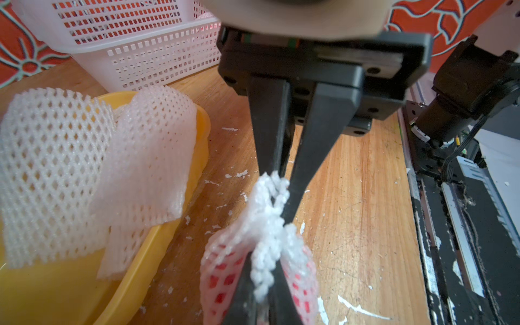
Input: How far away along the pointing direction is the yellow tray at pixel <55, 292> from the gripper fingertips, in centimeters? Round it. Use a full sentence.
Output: Along the tool axis, the yellow tray at pixel <55, 292> sits beyond the tool tip by 4cm.
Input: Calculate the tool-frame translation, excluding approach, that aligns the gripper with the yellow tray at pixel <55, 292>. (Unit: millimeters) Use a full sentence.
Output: The alignment correction needed for the yellow tray at pixel <55, 292> in the gripper's own frame is 196mm to the left and 96mm down.
